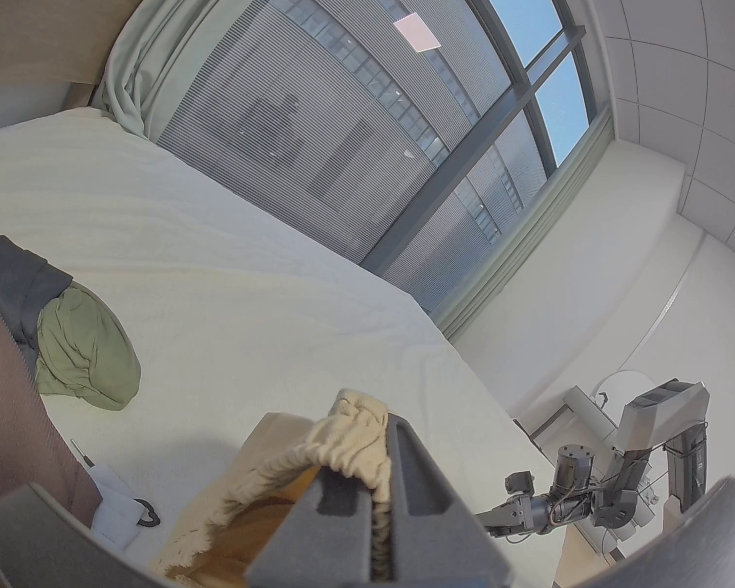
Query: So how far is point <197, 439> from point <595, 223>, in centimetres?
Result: 264.7 cm or so.
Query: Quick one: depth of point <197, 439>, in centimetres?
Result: Maybe 21.1 cm.
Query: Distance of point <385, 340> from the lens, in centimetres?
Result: 77.5 cm from the camera.
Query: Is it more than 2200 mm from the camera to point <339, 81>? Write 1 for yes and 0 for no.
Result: 0
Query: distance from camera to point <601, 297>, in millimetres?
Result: Point <601, 297> sits about 1567 mm away.
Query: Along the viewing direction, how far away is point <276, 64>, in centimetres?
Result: I'd say 77.9 cm.
